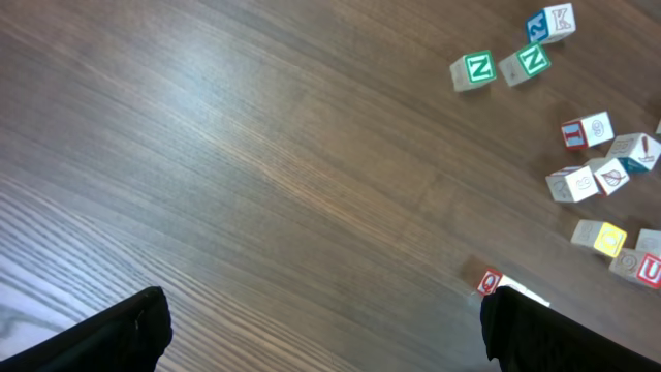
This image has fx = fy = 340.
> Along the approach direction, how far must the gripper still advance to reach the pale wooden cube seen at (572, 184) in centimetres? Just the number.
23.8
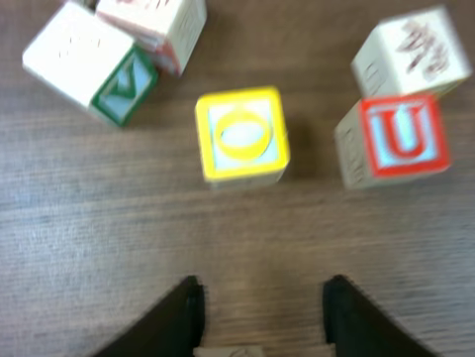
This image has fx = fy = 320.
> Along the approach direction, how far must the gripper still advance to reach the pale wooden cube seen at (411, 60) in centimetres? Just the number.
5.9
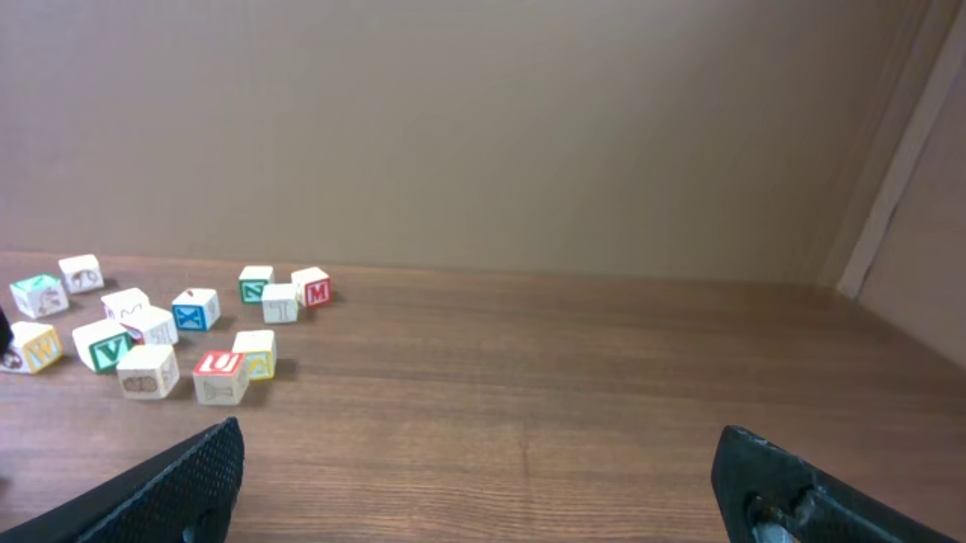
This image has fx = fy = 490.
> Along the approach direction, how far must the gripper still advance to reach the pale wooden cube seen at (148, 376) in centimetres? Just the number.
22.9
